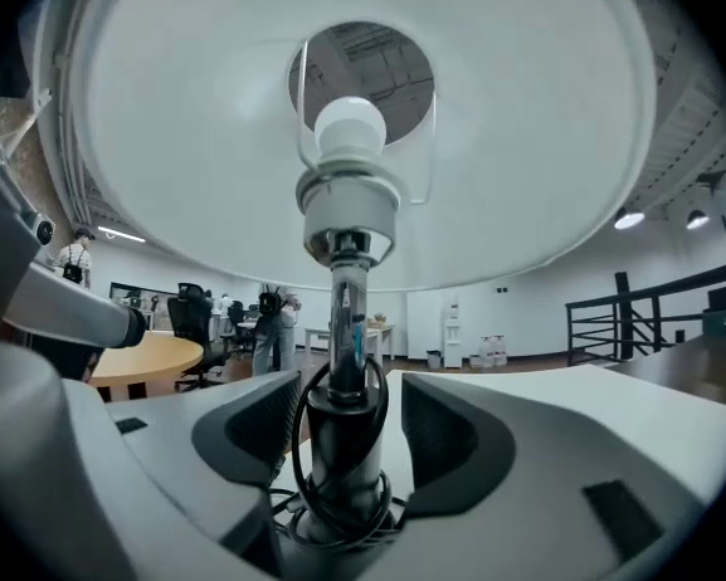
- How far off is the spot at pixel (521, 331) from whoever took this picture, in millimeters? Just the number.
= 2609
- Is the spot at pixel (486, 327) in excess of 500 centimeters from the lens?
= no
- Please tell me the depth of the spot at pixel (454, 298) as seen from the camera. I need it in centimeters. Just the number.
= 302.5
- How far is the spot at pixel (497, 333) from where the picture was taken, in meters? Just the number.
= 2.763
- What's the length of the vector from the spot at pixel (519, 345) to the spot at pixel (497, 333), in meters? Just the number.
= 0.422
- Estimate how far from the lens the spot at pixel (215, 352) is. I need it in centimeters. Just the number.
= 137.6
